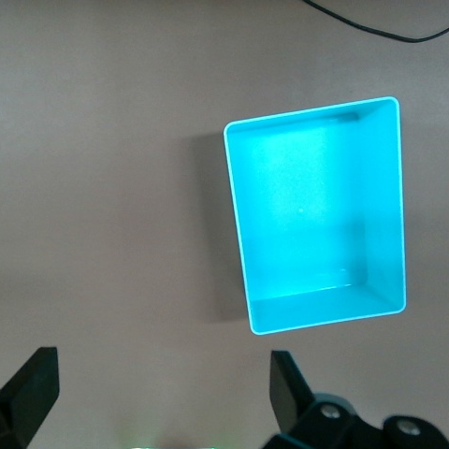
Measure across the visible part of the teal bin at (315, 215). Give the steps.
Physical size ~ 25.0 cm
Edge pixels: (237, 228), (402, 204)
Size in the image = sqrt((402 - 237)**2 + (228 - 204)**2) = 167 px
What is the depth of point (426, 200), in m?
0.619
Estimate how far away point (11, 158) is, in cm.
60.0
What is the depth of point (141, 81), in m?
0.577
